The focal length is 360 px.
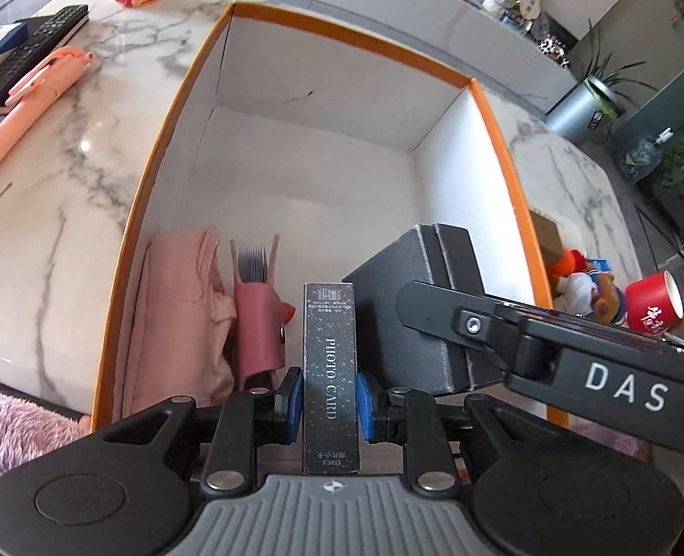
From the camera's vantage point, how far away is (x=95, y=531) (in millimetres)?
37

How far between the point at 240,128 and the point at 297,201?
0.297ft

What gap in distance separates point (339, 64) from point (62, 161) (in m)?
0.248

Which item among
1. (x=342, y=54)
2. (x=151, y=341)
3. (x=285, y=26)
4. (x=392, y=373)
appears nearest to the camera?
(x=151, y=341)

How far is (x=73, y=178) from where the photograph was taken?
0.731 ft

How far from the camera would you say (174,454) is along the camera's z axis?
0.220 feet

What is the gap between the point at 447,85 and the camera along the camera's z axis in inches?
10.84

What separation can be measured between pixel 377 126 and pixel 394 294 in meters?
0.227

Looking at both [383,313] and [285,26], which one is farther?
[285,26]

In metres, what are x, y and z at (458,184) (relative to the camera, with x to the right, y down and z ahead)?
(0.096, -0.077, 0.279)

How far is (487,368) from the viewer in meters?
0.133

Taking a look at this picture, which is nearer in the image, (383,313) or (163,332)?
(163,332)

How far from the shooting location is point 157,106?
0.915 feet

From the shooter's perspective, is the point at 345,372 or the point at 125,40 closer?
the point at 345,372

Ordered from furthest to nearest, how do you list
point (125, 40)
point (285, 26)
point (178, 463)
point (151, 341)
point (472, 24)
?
point (472, 24) > point (125, 40) > point (285, 26) > point (151, 341) > point (178, 463)

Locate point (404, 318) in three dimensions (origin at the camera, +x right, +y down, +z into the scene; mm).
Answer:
(26, 17, 145)

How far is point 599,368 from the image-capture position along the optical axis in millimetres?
67

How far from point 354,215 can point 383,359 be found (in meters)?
0.169

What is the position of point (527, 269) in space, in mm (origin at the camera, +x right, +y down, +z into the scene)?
(113, -6, 198)

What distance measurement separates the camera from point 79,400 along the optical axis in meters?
0.172

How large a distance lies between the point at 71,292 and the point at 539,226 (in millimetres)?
400

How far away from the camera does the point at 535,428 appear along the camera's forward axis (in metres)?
0.077

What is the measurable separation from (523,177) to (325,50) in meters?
0.344
